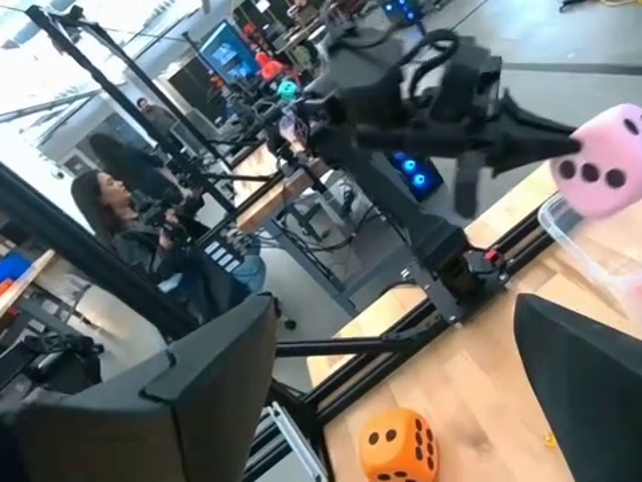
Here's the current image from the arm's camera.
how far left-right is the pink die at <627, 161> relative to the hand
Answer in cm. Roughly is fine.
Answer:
22 cm to the right
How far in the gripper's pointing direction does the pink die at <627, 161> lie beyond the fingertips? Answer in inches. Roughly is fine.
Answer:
approx. 11 in
